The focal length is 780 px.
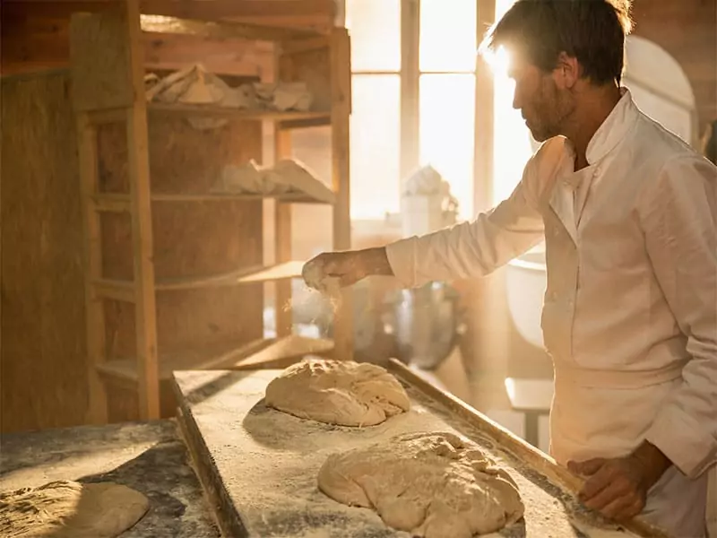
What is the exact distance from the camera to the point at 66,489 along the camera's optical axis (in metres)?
1.47

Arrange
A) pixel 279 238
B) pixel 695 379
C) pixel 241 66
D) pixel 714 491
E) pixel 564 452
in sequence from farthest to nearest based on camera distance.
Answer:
1. pixel 241 66
2. pixel 279 238
3. pixel 714 491
4. pixel 564 452
5. pixel 695 379

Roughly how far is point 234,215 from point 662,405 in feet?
7.25

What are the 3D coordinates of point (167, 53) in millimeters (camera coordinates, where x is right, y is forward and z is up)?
(-992, 4043, 1117)

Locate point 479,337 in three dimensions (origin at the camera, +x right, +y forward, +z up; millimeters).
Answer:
(670, 4301, -378)

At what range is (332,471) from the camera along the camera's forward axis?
135cm

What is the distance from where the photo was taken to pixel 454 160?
4.46m

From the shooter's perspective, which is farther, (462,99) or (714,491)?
(462,99)

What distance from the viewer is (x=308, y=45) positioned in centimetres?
312

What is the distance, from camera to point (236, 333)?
10.9 ft

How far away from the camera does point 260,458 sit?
150 cm

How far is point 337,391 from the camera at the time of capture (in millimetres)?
1774

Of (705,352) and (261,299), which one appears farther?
(261,299)

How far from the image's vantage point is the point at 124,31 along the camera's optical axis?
8.28 ft

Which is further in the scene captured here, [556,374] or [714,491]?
[714,491]

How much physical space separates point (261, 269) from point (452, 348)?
1562 millimetres

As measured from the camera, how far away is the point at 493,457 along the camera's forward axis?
154cm

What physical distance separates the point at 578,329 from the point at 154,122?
209 centimetres

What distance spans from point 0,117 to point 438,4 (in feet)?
7.71

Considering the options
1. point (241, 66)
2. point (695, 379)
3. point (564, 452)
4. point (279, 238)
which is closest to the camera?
point (695, 379)

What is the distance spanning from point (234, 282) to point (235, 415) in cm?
112

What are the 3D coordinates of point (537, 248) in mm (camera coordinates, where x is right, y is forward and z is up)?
(916, 3996, 103)

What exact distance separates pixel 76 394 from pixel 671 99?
3021 millimetres
